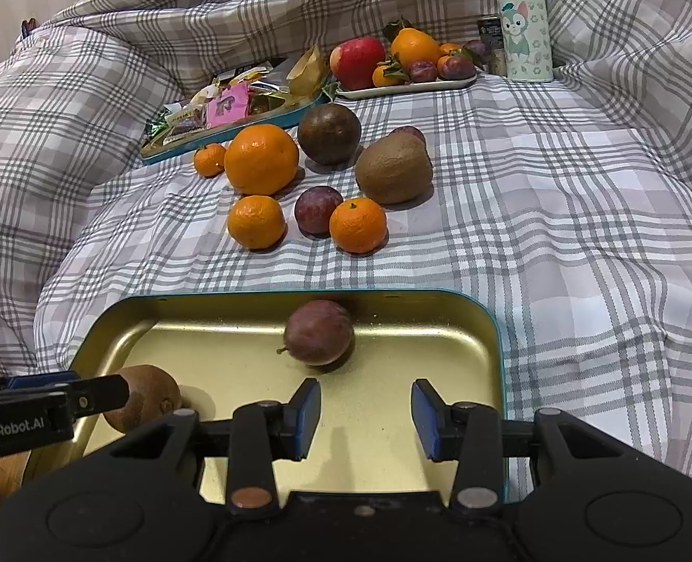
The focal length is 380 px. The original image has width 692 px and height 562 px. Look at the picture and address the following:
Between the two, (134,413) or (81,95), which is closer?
(134,413)

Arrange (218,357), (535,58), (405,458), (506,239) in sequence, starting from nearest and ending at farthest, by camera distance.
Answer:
(405,458) < (506,239) < (218,357) < (535,58)

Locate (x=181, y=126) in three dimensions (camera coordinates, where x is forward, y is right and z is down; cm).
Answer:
(48.5, -23.7, -22.1)

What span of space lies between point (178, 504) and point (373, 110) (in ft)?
1.529

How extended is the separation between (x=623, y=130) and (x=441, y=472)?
1.142 ft

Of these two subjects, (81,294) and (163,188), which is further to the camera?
(163,188)

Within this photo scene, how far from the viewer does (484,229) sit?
252mm

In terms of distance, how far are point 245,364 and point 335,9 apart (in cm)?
53.9

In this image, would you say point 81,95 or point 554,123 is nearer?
point 554,123

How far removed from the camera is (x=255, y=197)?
0.955 ft

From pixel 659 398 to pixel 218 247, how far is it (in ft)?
1.134

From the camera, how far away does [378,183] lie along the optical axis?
0.919 feet

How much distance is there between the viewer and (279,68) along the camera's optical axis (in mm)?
514

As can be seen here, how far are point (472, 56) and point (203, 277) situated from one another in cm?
42.2

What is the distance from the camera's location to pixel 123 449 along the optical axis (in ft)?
0.224

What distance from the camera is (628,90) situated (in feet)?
0.911

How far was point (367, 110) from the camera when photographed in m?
0.445

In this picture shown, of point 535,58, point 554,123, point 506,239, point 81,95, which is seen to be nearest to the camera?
point 506,239

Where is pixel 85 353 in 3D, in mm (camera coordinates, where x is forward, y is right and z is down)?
(264, -217, 57)

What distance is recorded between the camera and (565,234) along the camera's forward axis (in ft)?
0.769

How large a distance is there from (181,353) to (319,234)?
0.472 feet

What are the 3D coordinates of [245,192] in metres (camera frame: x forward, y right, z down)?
(0.351, -0.095, -0.084)

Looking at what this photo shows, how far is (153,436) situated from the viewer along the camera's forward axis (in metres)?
0.077
